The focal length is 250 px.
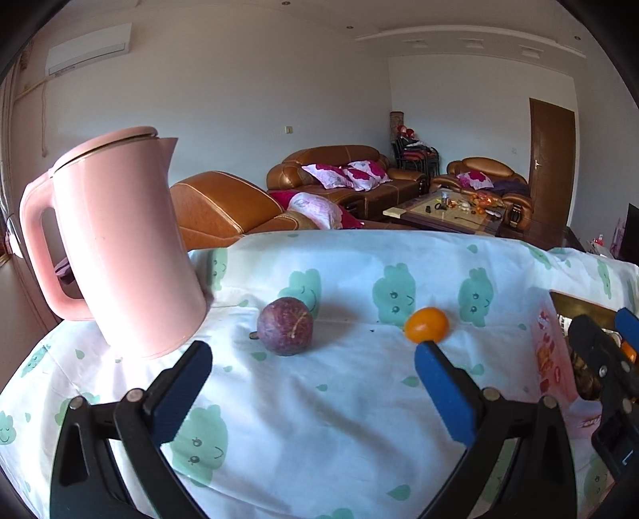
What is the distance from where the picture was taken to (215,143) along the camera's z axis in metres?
1.928

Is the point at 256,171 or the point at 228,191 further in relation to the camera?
the point at 256,171

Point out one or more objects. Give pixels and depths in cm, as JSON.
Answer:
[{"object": "pink kettle", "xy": [120, 248], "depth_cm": 15.7}, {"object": "white cloth", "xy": [340, 398], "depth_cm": 16.5}, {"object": "purple passion fruit", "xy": [284, 325], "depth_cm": 18.3}]

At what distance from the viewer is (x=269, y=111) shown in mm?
2188

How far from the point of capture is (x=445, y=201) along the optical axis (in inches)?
64.91

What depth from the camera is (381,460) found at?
0.117 meters

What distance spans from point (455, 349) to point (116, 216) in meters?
0.314

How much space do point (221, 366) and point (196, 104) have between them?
2.368 metres

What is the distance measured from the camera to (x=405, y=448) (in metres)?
0.121

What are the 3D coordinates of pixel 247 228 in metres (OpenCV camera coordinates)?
(-0.267, -0.183, 0.974)

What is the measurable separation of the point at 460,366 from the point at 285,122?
2874mm

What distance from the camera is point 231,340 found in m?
0.217

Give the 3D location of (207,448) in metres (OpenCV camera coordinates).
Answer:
(-0.072, 0.121, 0.125)

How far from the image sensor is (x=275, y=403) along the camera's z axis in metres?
0.161

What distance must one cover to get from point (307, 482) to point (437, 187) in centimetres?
364.1

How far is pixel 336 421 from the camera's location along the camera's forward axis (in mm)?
146

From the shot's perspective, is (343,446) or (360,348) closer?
(343,446)
